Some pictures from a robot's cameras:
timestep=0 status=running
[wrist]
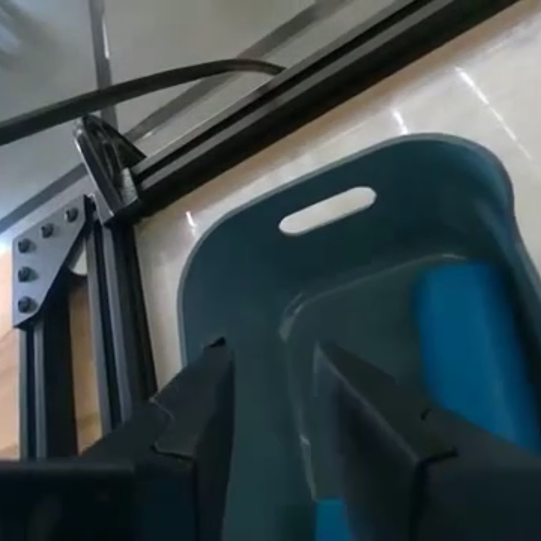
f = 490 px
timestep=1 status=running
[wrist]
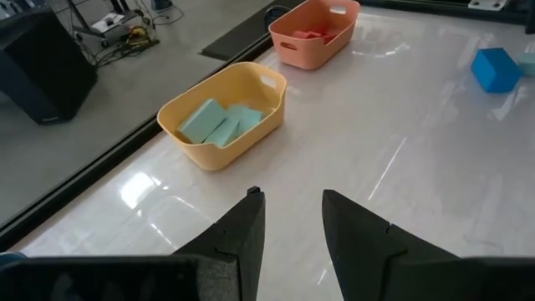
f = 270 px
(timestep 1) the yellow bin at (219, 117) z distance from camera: 361 mm
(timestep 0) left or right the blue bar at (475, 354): right
